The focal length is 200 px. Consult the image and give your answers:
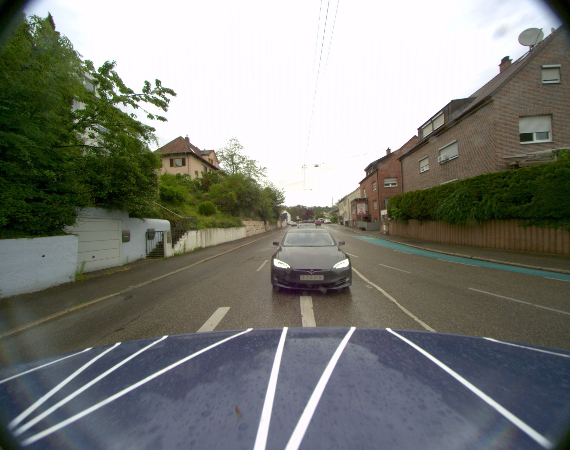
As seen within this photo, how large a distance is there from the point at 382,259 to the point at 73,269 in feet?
37.6

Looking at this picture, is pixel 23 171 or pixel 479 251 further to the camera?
pixel 479 251

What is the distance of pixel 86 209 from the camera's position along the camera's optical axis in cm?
644

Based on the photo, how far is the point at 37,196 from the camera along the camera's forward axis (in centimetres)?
532

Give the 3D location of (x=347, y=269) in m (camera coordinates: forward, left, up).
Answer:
(4.66, -1.44, -0.99)

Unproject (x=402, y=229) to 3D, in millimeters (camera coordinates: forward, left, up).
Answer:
(18088, -10497, -245)

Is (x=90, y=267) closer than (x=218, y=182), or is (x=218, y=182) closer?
(x=90, y=267)

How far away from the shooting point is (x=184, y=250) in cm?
1211

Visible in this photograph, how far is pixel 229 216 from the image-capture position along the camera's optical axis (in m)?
23.4

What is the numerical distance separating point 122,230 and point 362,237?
19012mm

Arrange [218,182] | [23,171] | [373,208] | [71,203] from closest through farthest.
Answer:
[23,171], [71,203], [218,182], [373,208]

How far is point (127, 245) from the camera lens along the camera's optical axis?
9.69m

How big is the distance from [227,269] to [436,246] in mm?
12960

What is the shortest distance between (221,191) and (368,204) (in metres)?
24.2

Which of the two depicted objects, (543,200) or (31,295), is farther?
(543,200)

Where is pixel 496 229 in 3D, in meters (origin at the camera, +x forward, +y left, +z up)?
(10.45, -11.01, -0.14)

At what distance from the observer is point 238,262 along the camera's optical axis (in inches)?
388

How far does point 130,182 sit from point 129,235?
3.18 metres

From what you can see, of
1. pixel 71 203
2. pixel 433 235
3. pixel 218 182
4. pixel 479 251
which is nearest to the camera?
pixel 71 203

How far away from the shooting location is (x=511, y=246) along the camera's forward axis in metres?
9.96

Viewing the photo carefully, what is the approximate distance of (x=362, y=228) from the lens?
29265mm

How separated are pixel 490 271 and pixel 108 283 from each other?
1329 centimetres

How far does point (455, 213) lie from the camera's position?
38.2 ft
